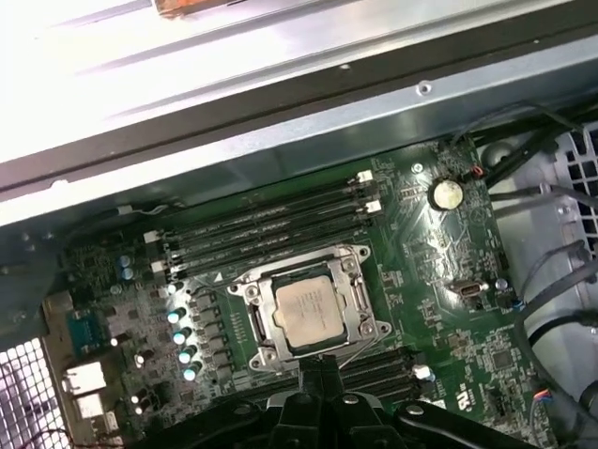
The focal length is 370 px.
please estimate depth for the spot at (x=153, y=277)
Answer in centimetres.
~26.1 centimetres.
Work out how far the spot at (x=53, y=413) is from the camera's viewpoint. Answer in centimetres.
~22.0 centimetres.
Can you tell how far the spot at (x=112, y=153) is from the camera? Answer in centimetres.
~11.1 centimetres.
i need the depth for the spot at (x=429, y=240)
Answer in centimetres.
~26.1 centimetres.
